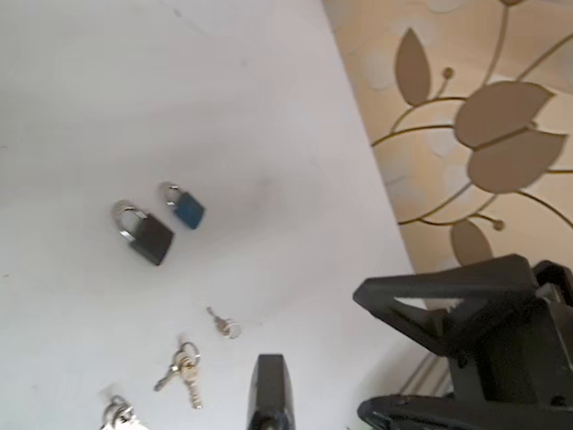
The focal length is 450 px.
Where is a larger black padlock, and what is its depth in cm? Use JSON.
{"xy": [149, 238], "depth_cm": 36.7}
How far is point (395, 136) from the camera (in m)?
0.760
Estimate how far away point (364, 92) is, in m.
0.774
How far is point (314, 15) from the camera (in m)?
0.679
